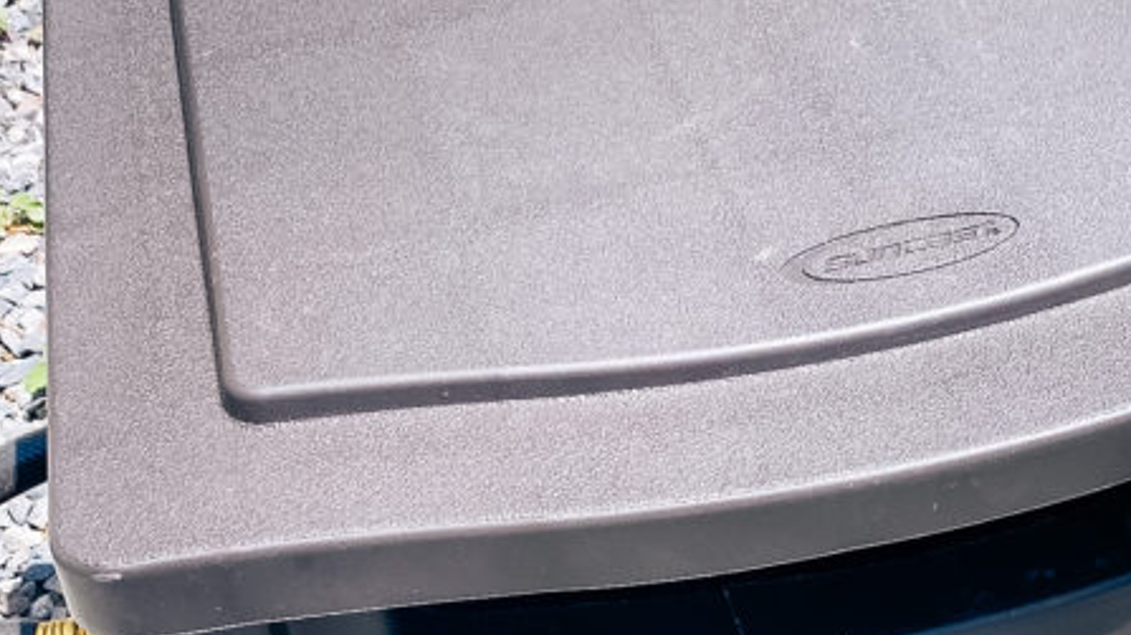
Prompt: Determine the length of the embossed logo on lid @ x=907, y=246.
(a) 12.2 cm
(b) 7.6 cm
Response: (b)

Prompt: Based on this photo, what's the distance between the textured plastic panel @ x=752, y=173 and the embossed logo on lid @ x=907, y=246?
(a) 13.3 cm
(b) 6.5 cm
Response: (b)

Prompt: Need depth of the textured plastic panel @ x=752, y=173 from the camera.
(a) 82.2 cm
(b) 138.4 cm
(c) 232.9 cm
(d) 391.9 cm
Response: (a)

